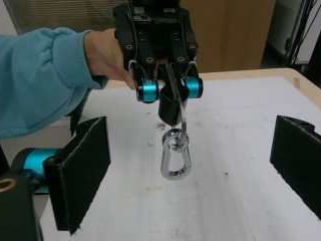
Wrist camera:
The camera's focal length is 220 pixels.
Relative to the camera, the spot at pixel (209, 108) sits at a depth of 46.9cm.
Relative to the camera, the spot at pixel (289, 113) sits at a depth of 44.3cm.
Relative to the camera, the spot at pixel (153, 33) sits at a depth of 19.7cm.
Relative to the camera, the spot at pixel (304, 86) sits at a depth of 56.3cm.
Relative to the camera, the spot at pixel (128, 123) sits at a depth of 44.5cm.
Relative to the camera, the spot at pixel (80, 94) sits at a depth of 33.0cm.
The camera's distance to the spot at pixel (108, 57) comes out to 24.3cm.
